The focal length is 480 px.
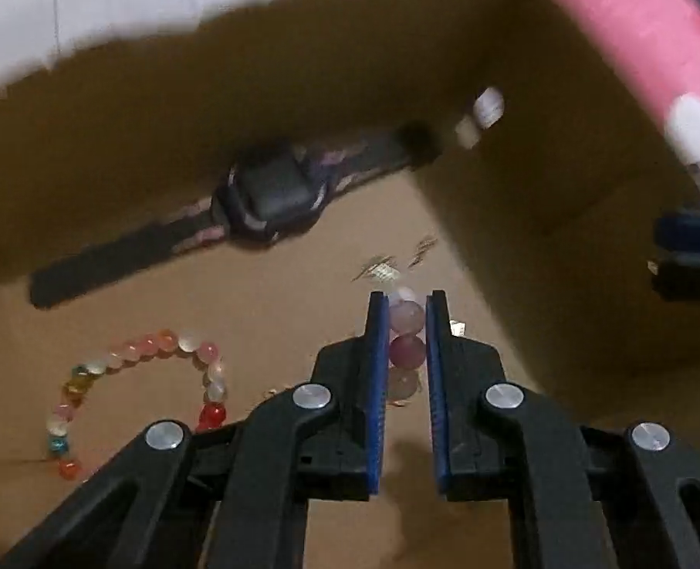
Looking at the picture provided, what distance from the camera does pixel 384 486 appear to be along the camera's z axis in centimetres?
21.1

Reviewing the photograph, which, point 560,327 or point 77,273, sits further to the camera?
point 560,327

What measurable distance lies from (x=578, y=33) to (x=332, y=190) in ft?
0.477

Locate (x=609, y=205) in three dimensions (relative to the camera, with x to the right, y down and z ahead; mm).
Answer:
(130, -36, 211)

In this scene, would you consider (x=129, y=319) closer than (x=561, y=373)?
Yes

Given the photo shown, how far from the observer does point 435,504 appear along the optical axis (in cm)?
21.3

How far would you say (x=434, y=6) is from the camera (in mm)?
179

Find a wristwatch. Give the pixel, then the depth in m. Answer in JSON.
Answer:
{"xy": [274, 201], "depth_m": 0.223}

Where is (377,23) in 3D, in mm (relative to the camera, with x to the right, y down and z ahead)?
(10, -107, 175)

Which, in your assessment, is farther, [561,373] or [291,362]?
[561,373]

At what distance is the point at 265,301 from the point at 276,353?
26 mm

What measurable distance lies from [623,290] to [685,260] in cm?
12.6

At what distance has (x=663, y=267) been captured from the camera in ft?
0.385

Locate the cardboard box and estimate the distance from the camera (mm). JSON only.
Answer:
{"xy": [559, 194], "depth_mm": 239}

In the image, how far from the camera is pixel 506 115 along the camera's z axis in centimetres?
24.8

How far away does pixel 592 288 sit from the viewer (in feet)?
0.811

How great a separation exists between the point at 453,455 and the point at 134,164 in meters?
0.173

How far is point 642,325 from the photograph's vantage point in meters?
0.224

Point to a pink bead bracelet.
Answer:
(407, 350)

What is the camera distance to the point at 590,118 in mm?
197
